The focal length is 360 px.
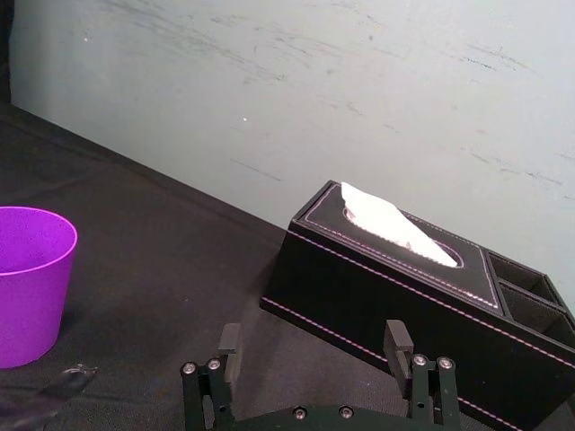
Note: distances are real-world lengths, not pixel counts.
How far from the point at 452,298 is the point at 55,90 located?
3.090 ft

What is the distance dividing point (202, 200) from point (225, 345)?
314mm

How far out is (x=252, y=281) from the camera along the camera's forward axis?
349 mm

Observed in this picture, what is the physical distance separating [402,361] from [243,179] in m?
0.616

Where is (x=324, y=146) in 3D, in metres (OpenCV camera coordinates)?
(0.062, -0.137, 0.652)

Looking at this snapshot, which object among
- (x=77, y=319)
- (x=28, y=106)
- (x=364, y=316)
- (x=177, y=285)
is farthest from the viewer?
(x=28, y=106)

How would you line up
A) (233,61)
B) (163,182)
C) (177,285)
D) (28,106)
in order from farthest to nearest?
1. (28,106)
2. (233,61)
3. (163,182)
4. (177,285)

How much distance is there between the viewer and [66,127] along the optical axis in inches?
33.33

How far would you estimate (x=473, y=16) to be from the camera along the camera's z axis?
512mm

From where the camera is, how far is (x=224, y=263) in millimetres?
359

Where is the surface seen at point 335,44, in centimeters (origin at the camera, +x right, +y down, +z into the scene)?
(7.4, -29.5, 58.6)

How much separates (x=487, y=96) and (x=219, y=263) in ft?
1.570

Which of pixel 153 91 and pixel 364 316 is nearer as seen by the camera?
pixel 364 316

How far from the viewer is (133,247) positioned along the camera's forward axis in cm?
33.6

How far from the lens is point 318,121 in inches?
25.20

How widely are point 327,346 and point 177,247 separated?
0.574 feet

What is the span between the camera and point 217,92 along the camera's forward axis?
27.01 inches

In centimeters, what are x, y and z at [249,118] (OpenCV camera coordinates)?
(-8.0, -19.9, 68.3)

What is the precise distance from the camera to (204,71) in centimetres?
68.0

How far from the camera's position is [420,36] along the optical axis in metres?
0.541

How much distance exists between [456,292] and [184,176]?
65.0 cm

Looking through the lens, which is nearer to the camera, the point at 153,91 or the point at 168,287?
the point at 168,287
